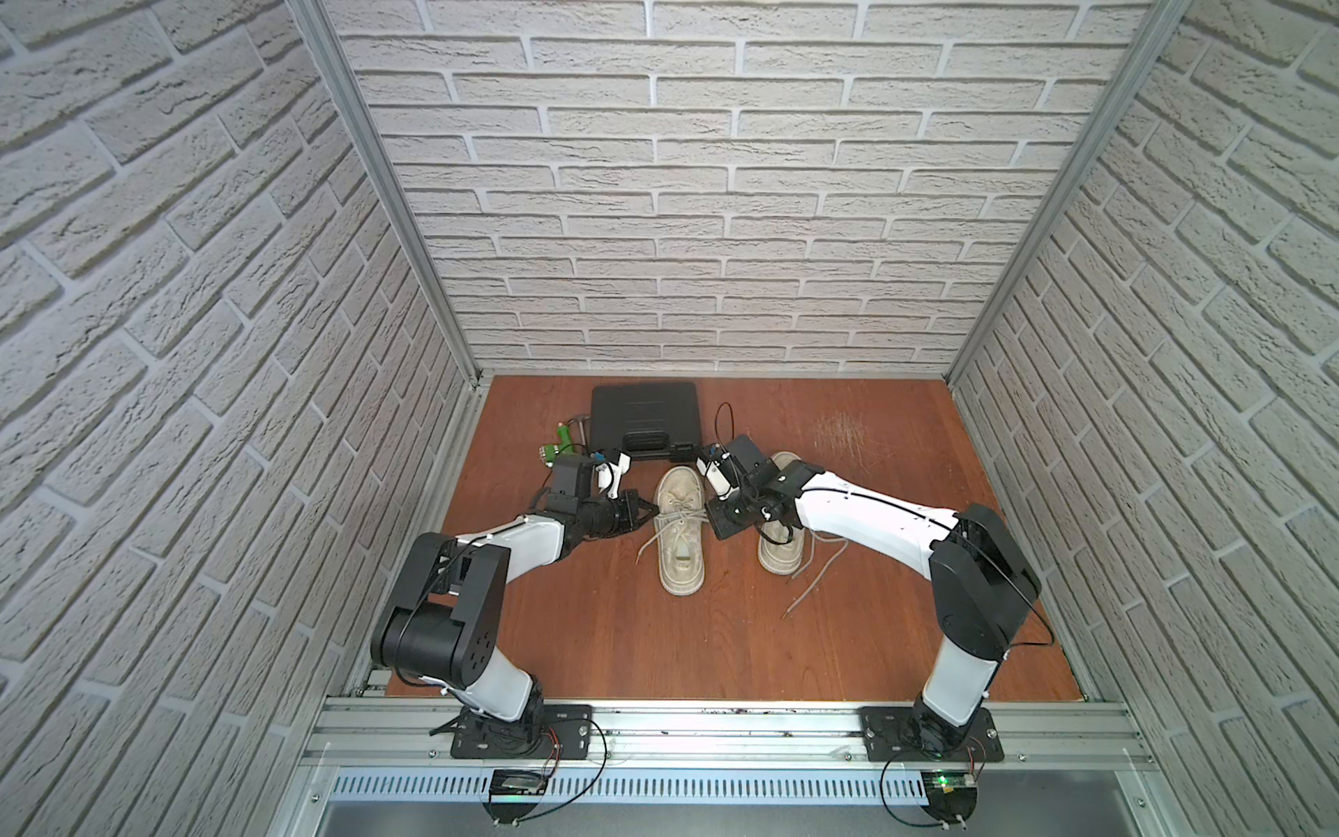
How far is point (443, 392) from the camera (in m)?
1.14
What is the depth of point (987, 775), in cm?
71.9
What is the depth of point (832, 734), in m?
0.77
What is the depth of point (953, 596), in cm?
47.7
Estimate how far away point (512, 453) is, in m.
1.08
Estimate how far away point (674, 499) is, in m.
0.96
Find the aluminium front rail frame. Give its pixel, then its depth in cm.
(1081, 770), 75.3 cm
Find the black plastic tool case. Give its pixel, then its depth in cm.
(655, 417), 110.1 cm
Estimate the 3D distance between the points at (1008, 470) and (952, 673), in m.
0.64
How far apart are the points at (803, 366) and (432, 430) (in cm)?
87.4
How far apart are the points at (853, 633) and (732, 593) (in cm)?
21.4
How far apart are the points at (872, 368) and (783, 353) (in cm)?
23.0
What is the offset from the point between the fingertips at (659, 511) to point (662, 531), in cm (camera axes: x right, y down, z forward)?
0.6, 3.7, 0.3
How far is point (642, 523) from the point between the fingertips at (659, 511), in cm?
6.4
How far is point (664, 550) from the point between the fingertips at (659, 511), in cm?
7.0
